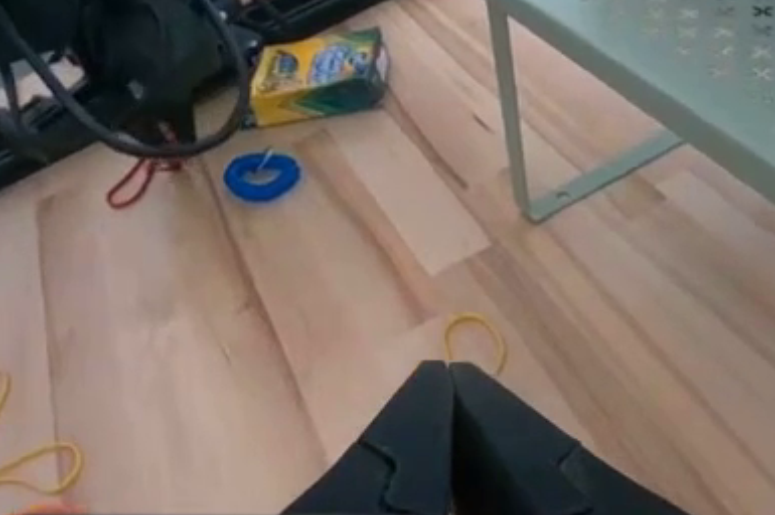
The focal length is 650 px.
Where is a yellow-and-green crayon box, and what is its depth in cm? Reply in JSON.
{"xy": [323, 73], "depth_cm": 49.5}
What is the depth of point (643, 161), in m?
0.388
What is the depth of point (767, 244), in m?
0.334
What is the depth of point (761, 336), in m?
0.304
